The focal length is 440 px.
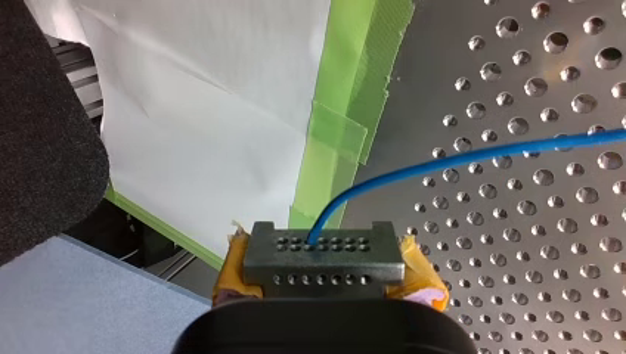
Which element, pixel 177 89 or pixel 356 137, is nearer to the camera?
pixel 356 137

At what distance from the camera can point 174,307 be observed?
453 mm

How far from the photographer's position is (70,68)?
453 mm

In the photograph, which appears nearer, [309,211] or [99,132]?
[309,211]

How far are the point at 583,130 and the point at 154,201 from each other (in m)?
0.40

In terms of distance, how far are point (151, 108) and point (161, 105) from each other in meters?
0.02

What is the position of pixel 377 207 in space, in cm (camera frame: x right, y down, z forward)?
(4.0, 1.1, 28.3)

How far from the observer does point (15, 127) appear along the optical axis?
418mm

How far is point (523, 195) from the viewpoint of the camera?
223mm

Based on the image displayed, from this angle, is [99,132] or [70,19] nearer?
[70,19]

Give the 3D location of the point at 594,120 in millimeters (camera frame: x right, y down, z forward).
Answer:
(117, -29, 188)

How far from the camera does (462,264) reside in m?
0.27

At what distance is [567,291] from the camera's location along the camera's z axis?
239 millimetres

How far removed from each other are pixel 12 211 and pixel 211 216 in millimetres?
196

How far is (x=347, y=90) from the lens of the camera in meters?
0.25

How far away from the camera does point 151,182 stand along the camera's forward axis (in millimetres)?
451

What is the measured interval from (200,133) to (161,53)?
2.66 inches

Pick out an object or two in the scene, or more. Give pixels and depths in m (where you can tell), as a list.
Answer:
- perforated table (561,244): 0.226 m
- blue cable (456,158)
